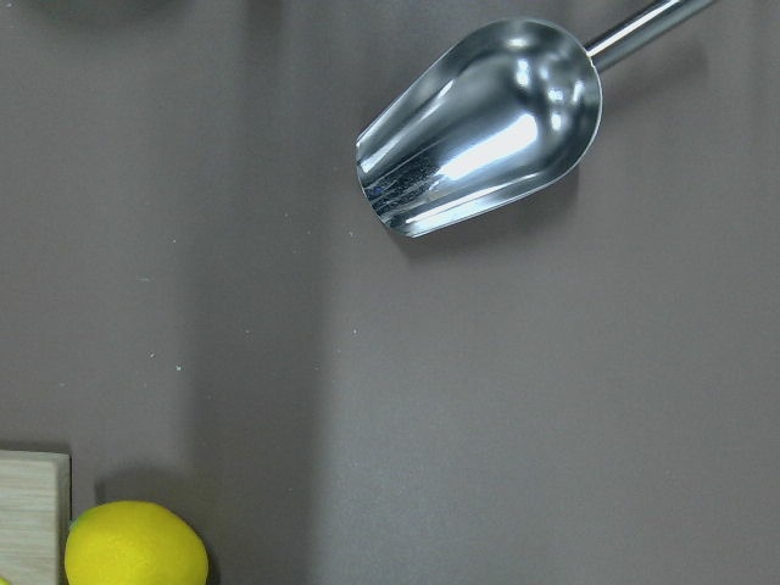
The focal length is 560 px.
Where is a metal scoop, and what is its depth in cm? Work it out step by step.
Pixel: (480, 122)
Opposite edges: (473, 32), (585, 152)
Span in pixels = sqrt((585 - 473)**2 + (152 - 32)**2) = 164 px
Actual span ~ 9.5 cm
Depth = focal length * actual span / span in pixels = 560 * 9.5 / 164 = 32.4 cm
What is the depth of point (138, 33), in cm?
36.9
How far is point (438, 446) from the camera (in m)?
0.370
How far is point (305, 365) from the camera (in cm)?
37.1
